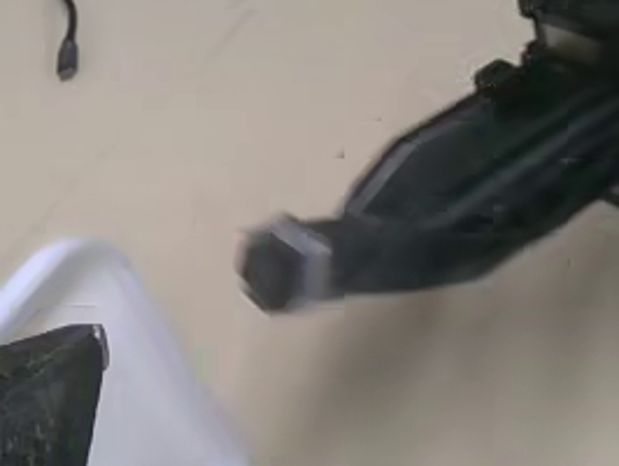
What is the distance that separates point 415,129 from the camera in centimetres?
21.9

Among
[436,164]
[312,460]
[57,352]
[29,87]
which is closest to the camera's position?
[57,352]

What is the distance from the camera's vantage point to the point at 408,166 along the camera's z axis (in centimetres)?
20.7

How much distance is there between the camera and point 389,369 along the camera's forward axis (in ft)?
0.965

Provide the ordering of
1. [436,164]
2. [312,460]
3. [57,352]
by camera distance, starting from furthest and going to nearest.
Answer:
[312,460] > [436,164] > [57,352]

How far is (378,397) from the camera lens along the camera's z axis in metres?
0.285

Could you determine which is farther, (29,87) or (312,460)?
(29,87)

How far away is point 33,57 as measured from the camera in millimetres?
500

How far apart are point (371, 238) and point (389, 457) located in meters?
0.103

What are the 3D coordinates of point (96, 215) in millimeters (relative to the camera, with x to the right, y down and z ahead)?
(-86, -7, 376)

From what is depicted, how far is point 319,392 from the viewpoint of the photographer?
0.288 metres

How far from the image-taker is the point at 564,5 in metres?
0.215

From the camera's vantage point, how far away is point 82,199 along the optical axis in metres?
0.387

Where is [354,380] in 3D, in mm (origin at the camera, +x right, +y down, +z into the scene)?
(15, 47, 291)

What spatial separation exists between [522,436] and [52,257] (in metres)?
0.153

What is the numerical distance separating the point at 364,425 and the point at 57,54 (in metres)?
0.311

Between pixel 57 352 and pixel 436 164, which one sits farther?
pixel 436 164

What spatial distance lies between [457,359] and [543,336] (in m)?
0.031

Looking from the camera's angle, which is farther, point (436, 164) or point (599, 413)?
point (599, 413)

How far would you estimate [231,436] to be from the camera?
0.875 ft

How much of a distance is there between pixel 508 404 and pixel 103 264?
0.465ft

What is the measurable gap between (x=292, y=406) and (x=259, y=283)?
0.105 metres

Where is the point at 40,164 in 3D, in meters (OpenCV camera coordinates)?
(-0.118, -0.030, 0.412)
